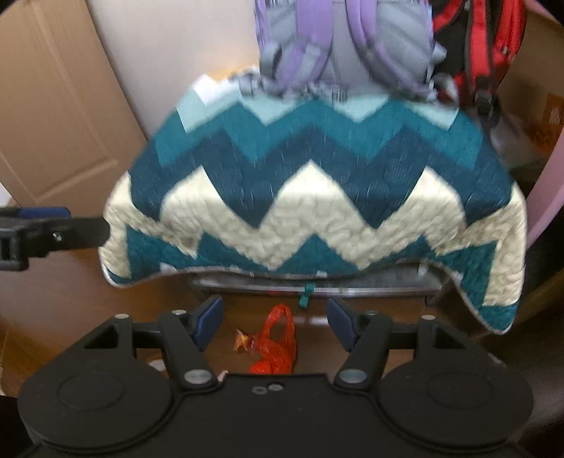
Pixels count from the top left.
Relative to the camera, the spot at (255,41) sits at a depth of 51.5 cm.
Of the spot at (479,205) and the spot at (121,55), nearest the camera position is the spot at (479,205).
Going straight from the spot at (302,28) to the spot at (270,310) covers 57.5 cm.
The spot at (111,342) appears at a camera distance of 7.3 cm.
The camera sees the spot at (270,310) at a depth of 58.8 cm.
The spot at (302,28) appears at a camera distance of 32.8 cm.
